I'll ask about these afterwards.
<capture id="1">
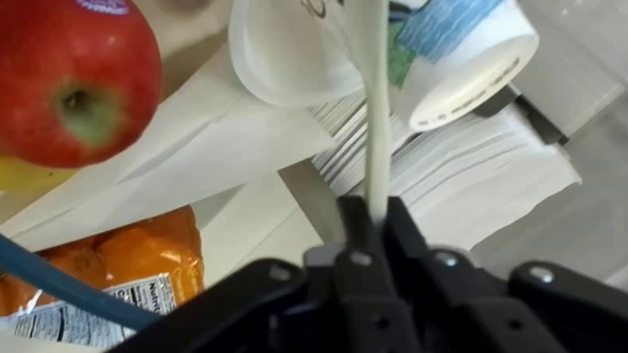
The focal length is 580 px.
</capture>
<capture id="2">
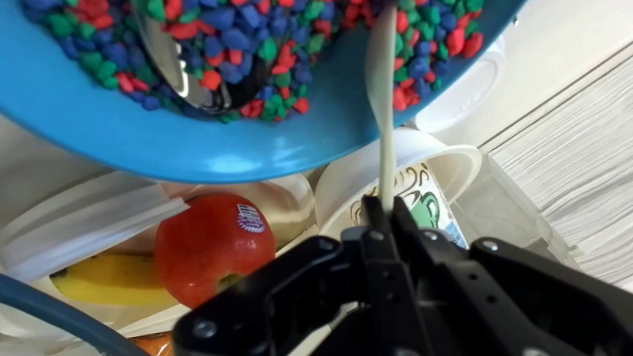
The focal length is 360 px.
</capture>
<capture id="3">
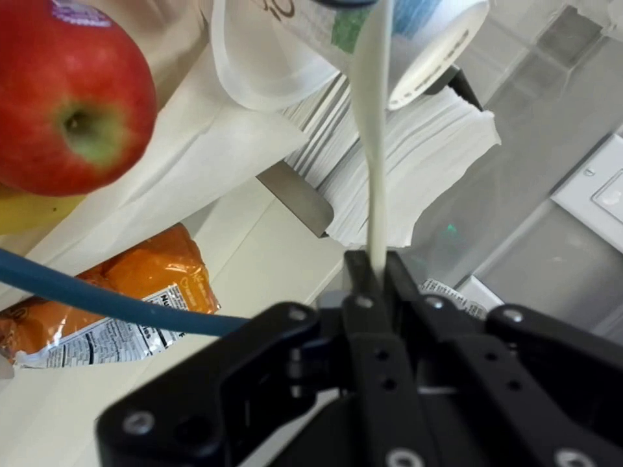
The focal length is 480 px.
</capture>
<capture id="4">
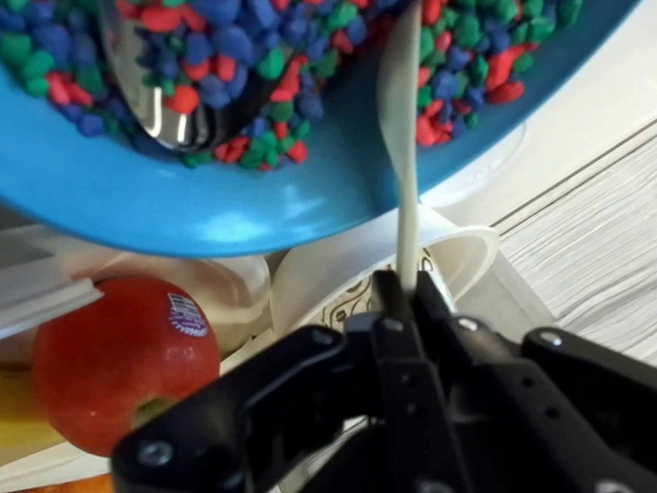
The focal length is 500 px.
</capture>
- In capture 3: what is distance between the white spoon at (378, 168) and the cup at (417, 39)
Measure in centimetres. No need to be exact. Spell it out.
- Seven centimetres
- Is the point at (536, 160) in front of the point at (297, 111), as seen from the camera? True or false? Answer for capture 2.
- False
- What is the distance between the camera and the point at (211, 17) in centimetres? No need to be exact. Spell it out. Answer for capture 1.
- Twenty-seven centimetres
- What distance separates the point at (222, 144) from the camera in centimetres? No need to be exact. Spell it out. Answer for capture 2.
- Fourteen centimetres
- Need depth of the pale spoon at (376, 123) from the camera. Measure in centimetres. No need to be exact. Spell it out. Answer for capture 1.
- Fifteen centimetres
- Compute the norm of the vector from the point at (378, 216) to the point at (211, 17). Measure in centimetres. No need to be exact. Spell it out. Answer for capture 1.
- Fifteen centimetres
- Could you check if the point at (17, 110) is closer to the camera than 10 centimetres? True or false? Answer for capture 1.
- False
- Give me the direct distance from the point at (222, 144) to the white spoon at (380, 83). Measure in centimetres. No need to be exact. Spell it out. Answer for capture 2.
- Seven centimetres
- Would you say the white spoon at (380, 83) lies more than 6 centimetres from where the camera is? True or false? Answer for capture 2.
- True
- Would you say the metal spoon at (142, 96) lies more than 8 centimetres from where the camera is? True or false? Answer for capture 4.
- True
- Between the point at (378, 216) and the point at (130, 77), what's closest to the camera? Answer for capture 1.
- The point at (378, 216)
